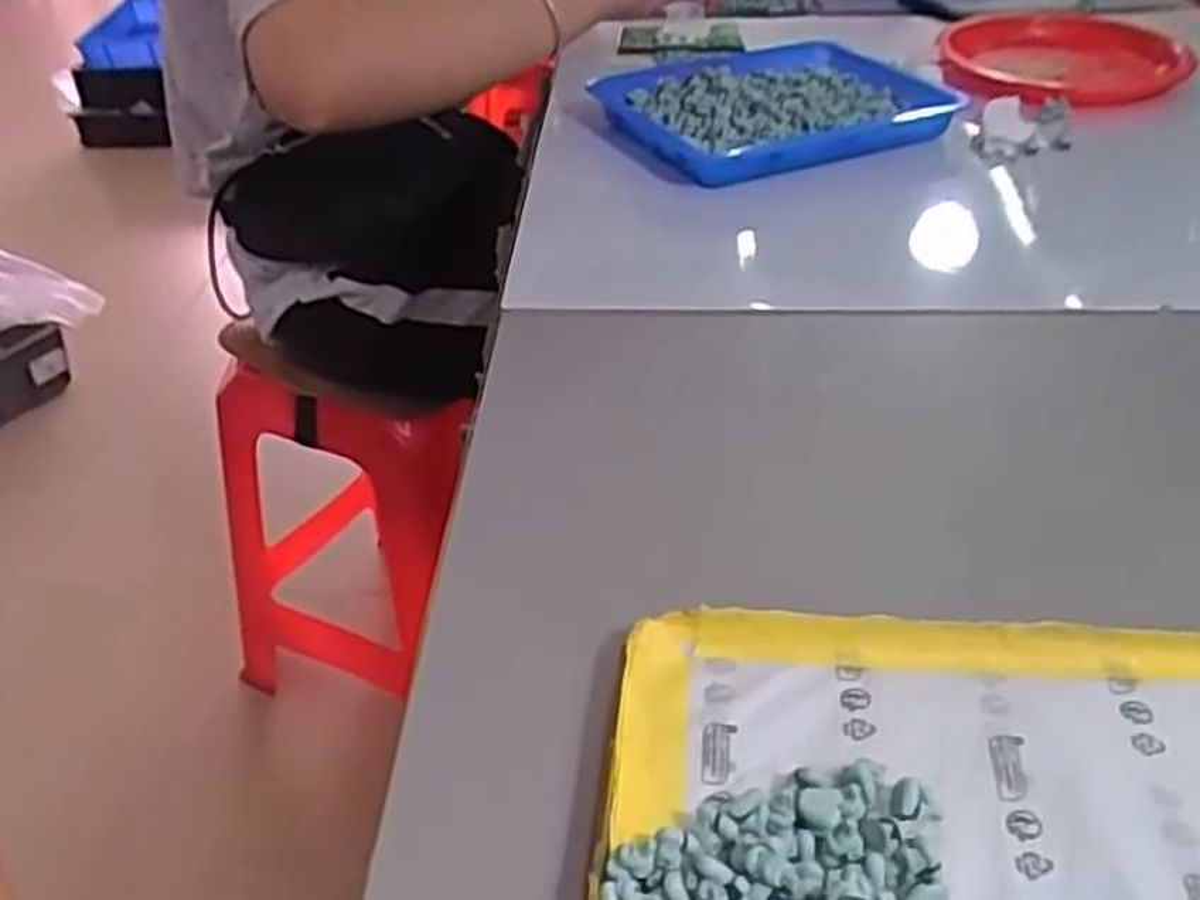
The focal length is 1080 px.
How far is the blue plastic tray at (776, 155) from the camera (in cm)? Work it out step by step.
Edges: (587, 86), (964, 103)
Actual size ≈ 26.7 cm
Size in the image = sqrt((964 - 587)^2 + (103 - 86)^2) = 377 px
Depth = focal length * actual size / size in the image = 1080 * 26.7 / 377 = 76.5 cm
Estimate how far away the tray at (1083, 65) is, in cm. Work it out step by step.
Edges: (937, 52), (1196, 65)
Actual size ≈ 20.5 cm
Size in the image = sqrt((1196 - 937)^2 + (65 - 52)^2) = 259 px
Depth = focal length * actual size / size in the image = 1080 * 20.5 / 259 = 85.5 cm
